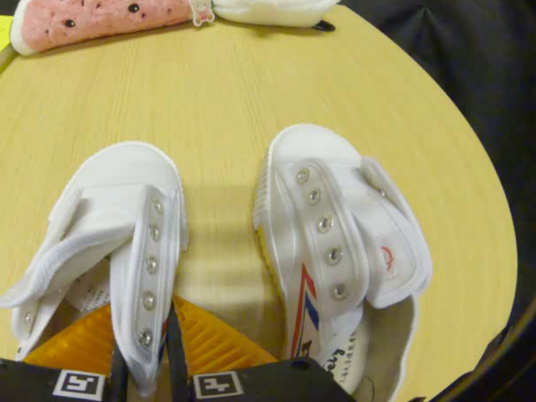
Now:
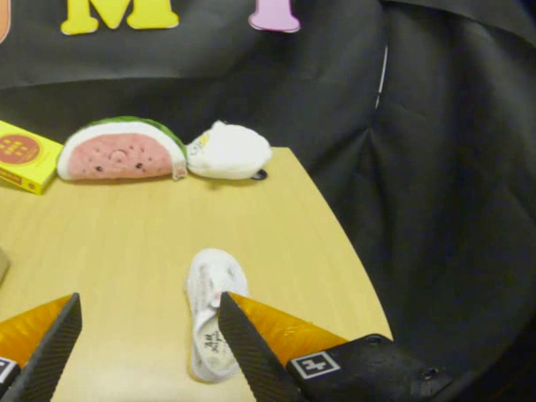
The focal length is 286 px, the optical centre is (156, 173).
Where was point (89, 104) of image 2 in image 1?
out of view
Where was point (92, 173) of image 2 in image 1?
[60, 33]
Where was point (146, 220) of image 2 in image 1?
[155, 85]
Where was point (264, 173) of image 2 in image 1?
[327, 25]
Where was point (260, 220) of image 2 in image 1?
[351, 85]
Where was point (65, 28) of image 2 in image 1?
out of view
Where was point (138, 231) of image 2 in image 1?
[142, 105]
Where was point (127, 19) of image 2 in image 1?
out of view
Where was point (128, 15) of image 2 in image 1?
out of view
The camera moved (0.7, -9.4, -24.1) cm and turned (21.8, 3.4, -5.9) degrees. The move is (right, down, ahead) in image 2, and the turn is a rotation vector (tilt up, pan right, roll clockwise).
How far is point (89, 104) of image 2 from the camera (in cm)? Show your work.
Same point in image 1: out of view, so can't triangulate
Depth by eye: about 85.0 cm
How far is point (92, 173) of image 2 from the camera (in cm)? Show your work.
Same point in image 1: (60, 33)
Lens distortion: too large to triangulate
Depth by eye: about 63.2 cm
